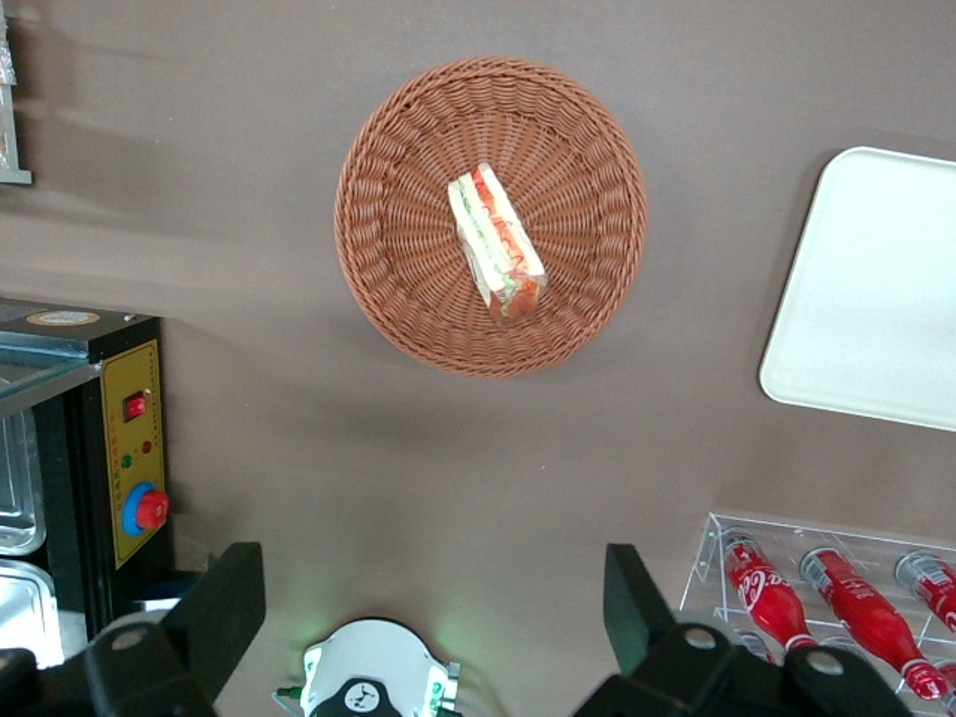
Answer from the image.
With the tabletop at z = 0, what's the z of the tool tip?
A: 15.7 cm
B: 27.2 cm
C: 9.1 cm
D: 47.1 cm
D
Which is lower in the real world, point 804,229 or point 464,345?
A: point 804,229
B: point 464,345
A
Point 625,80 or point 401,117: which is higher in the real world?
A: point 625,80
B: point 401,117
B
